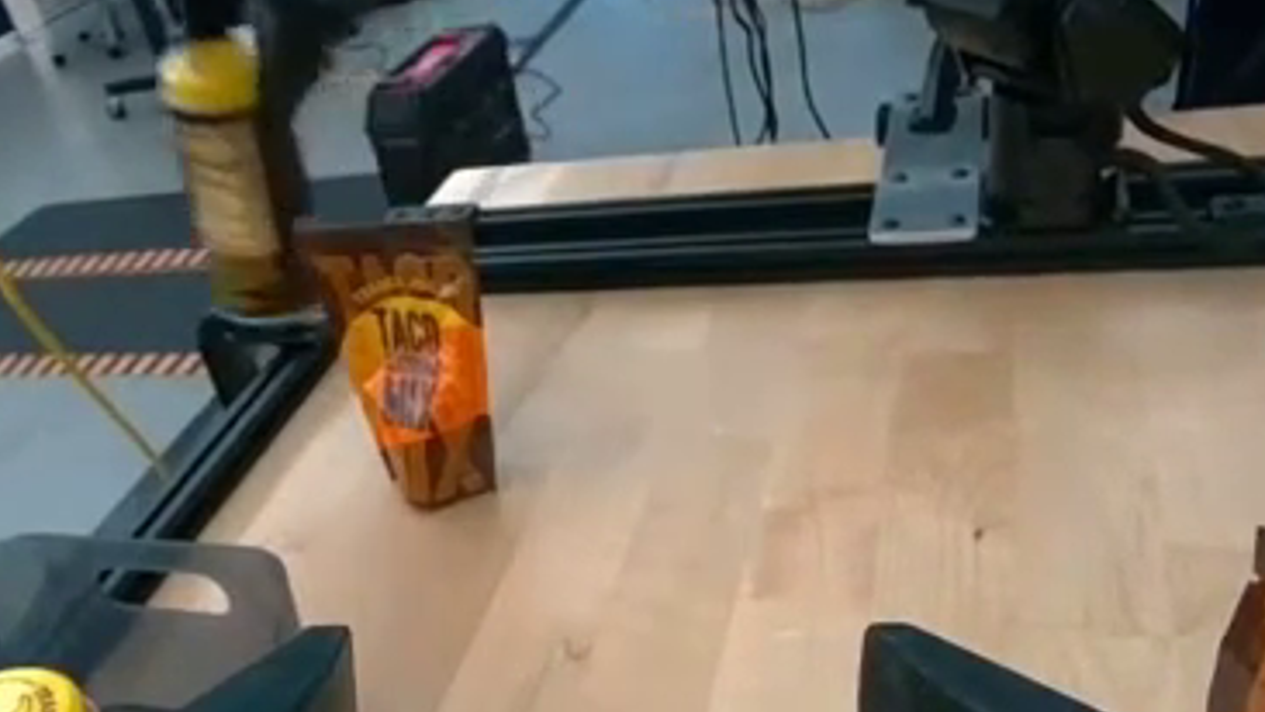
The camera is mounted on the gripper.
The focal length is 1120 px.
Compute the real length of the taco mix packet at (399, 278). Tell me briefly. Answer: The longest measurement of the taco mix packet at (399, 278) is around 11.9 cm.
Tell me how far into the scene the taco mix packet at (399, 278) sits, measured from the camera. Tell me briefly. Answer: The taco mix packet at (399, 278) lies at roughly 45.3 cm from the camera.
